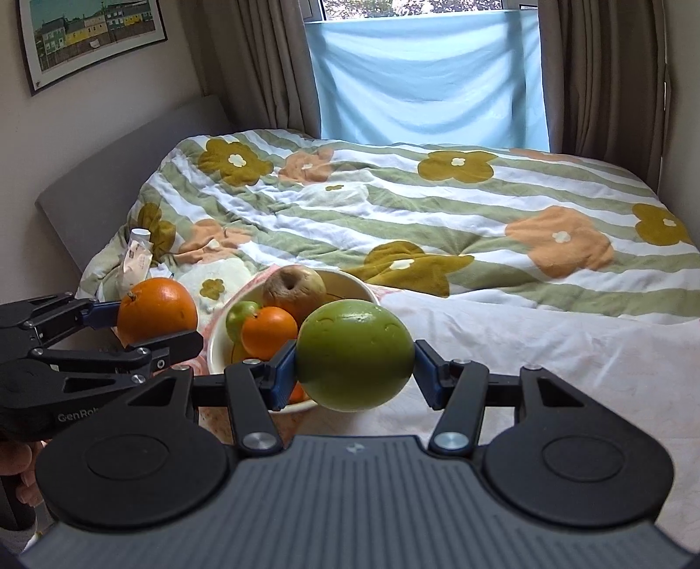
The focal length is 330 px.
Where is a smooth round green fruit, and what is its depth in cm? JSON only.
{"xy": [355, 354], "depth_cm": 11.6}
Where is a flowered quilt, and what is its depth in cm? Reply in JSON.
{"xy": [523, 228], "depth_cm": 74.0}
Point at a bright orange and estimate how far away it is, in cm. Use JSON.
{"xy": [266, 331], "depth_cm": 29.9}
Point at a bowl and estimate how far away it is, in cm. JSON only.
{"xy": [341, 285], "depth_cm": 39.2}
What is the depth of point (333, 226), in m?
0.909
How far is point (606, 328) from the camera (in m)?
0.292
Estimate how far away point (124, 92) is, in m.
1.035
